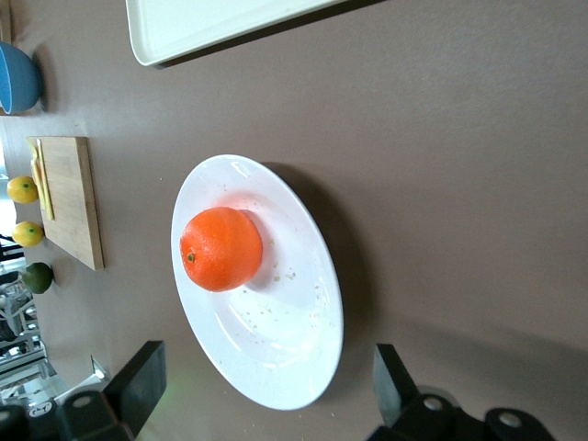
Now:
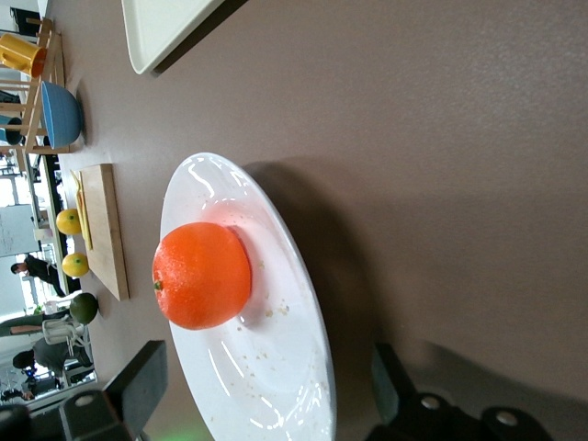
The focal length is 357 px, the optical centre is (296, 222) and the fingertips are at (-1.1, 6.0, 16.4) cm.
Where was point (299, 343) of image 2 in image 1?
[303, 300]
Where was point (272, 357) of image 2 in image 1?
[276, 312]
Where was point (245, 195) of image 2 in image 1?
[268, 190]
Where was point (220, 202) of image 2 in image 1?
[238, 191]
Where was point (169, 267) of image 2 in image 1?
[204, 243]
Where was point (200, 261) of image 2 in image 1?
[229, 239]
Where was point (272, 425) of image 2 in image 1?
[275, 363]
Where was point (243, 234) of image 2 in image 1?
[255, 217]
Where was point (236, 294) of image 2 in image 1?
[252, 264]
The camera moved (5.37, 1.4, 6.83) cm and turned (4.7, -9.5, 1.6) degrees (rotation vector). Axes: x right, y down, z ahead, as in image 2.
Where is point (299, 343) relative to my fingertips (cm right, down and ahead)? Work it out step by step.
Match in image 1: (303, 300)
Lens distortion: small
With the camera's turn undone = (303, 300) rotated by (-4.7, 9.5, -1.6) degrees = (367, 332)
Disparity in x = 367 - 299 = 68 px
Pixels from centre = 367 - 296 = 71 px
Depth = (focal length * move right - pixels from centre * move ahead) / disparity = (357 * 5.37 - 71 * 6.83) / 68 = (1917.09 - 484.93) / 68 = 1432.16 / 68 = 21.1 cm
Right of the camera = (x - centre x) * depth / focal length = (299 - 296) * 21.1 / 357 = 0.2 cm
Down from the camera = (y - centre y) * depth / focal length = (343 - 222) * 21.1 / 357 = 7.2 cm
Offset = (right, down, depth) - fingertips = (0.2, 7.2, 21.1) - (-1.1, 6.0, 16.4) = (1.3, 1.2, 4.7) cm
If I closed now, would that point be between the fingertips? no
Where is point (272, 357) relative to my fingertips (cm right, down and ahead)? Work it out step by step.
Match in image 1: (276, 312)
Lens distortion: small
With the camera's turn undone = (276, 312) rotated by (-4.7, 9.5, -1.6) degrees = (339, 344)
Disparity in x = 339 - 272 = 67 px
Pixels from centre = 339 - 296 = 43 px
Depth = (focal length * move right - pixels from centre * move ahead) / disparity = (357 * 5.37 - 43 * 6.83) / 67 = (1917.09 - 293.69) / 67 = 1623.4 / 67 = 24.2 cm
Right of the camera = (x - centre x) * depth / focal length = (272 - 296) * 24.2 / 357 = -1.6 cm
Down from the camera = (y - centre y) * depth / focal length = (357 - 222) * 24.2 / 357 = 9.2 cm
Offset = (right, down, depth) - fingertips = (-1.6, 9.2, 24.2) - (-1.1, 6.0, 16.4) = (-0.5, 3.2, 7.8) cm
If I closed now, would that point be between the fingertips? no
